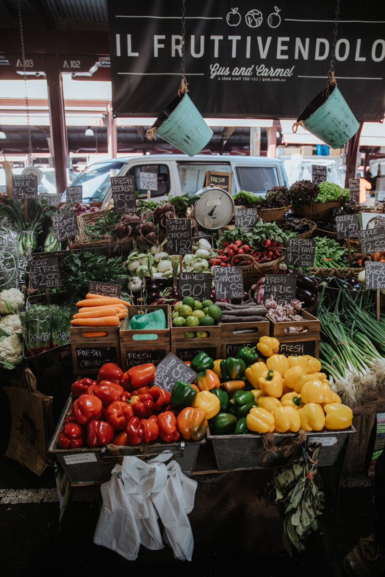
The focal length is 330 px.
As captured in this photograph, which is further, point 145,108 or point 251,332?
point 145,108

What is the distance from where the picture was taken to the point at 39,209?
3703 mm

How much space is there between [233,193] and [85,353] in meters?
5.52

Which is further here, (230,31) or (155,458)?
(230,31)

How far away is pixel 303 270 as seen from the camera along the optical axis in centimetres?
295

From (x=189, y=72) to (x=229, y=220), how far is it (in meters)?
1.55

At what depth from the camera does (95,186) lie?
20.3 feet

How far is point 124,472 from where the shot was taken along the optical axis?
60.9 inches

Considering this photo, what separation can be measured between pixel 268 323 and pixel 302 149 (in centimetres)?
1356

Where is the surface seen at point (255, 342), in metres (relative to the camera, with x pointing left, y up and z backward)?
(-0.42, -0.36, -2.18)

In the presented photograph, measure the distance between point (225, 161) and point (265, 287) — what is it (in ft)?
16.5

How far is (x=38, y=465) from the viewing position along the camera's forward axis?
2.33m

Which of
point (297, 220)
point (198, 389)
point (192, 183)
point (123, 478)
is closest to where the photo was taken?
point (123, 478)

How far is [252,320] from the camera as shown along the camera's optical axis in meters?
2.18

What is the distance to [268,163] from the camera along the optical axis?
6.98 metres

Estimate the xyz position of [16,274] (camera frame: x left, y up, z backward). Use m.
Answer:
(1.65, 0.13, -3.11)

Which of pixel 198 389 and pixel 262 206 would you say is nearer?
pixel 198 389

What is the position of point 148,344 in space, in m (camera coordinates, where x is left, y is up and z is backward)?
(0.28, -0.36, -2.09)

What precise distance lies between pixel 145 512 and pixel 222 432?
52 cm

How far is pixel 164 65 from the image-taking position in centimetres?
335

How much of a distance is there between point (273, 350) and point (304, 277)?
84 centimetres

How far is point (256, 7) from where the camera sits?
323 cm

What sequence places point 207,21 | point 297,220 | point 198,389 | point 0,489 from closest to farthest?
1. point 198,389
2. point 0,489
3. point 207,21
4. point 297,220
